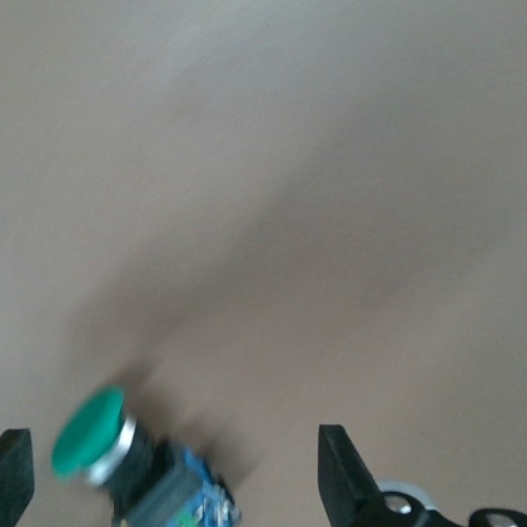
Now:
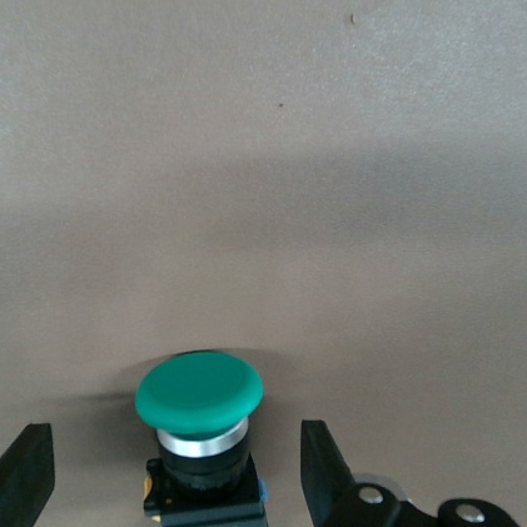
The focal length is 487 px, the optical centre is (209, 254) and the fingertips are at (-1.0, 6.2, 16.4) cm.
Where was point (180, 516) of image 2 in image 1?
[137, 508]
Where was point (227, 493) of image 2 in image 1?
[155, 471]
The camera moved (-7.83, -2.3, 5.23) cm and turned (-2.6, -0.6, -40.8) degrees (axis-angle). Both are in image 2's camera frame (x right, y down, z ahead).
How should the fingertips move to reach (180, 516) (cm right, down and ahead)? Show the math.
Same point in image 1: (137, 508)
Lens distortion: small
Corrected for the turn = (137, 508) rotated by (2.6, 0.6, 40.8) degrees = (5, 378)
Disparity in x = 5 − 180 = -175 px
Pixels from centre = 5 − 209 = -204 px
Depth = (focal length × move right − pixels from centre × move ahead) ÷ disparity = (487 × (-7.83) − (-204) × 5.23) ÷ (-175) = (-3813.21 − (-1066.92)) ÷ (-175) = -2746.29 ÷ (-175) = 15.7 cm
Right of the camera = (x − centre x) × depth ÷ focal length = (180 − 209) × 15.7 ÷ 487 = -0.9 cm
Down from the camera = (y − centre y) × depth ÷ focal length = (516 − 254) × 15.7 ÷ 487 = 8.4 cm
From the fingertips = (right, down, depth) − fingertips = (-0.9, 8.4, 15.7) − (-1.0, 6.2, 16.4) = (0.1, 2.2, -0.7) cm
Between the fingers? no
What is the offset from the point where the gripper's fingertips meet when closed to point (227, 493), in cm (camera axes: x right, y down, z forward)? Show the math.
Same point in image 1: (155, 471)
Lens distortion: small
Corrected for the turn = (155, 471) rotated by (2.6, 0.6, 40.8) degrees = (42, 362)
Disparity in x = 42 − 227 = -185 px
Pixels from centre = 42 − 209 = -167 px
Depth = (focal length × move right − pixels from centre × move ahead) ÷ disparity = (487 × (-7.83) − (-167) × 5.23) ÷ (-185) = (-3813.21 − (-873.41)) ÷ (-185) = -2939.8 ÷ (-185) = 15.9 cm
Right of the camera = (x − centre x) × depth ÷ focal length = (227 − 209) × 15.9 ÷ 487 = 0.6 cm
Down from the camera = (y − centre y) × depth ÷ focal length = (493 − 254) × 15.9 ÷ 487 = 7.8 cm
From the fingertips = (right, down, depth) − fingertips = (0.6, 7.8, 15.9) − (-1.0, 6.2, 16.4) = (1.6, 1.6, -0.5) cm
Between the fingers? maybe
